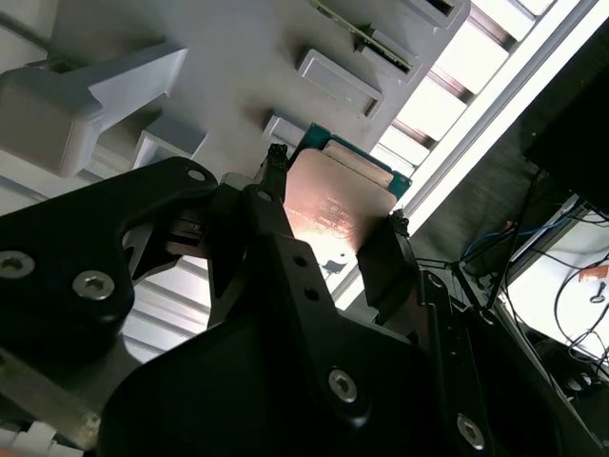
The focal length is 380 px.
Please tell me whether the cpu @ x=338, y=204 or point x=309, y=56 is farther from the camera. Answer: Point x=309, y=56.
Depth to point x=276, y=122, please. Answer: 0.253 m.
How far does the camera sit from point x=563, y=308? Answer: 1.324 m.
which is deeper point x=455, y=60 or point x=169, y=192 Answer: Point x=455, y=60.
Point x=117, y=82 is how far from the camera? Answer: 0.161 m.
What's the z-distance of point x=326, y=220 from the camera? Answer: 0.147 m.
